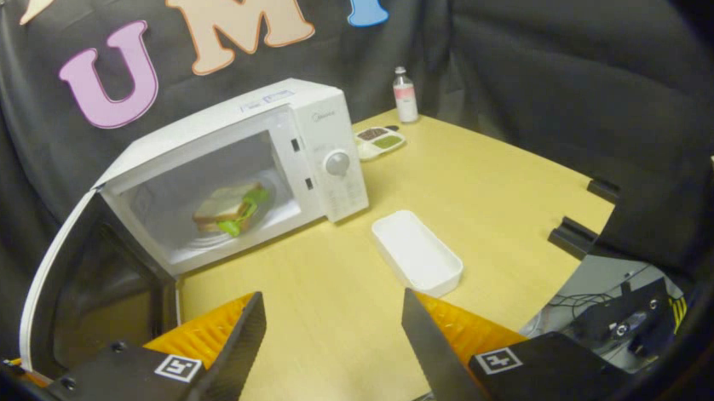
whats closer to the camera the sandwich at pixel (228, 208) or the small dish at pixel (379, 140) The sandwich
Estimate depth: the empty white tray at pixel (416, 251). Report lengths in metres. Approx. 0.384 metres
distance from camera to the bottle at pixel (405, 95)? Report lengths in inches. Approx. 28.2 inches
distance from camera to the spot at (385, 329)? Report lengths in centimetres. Approx. 31.1 centimetres
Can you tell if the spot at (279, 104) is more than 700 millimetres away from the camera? No
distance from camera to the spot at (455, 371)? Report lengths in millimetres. Approx. 75 millimetres
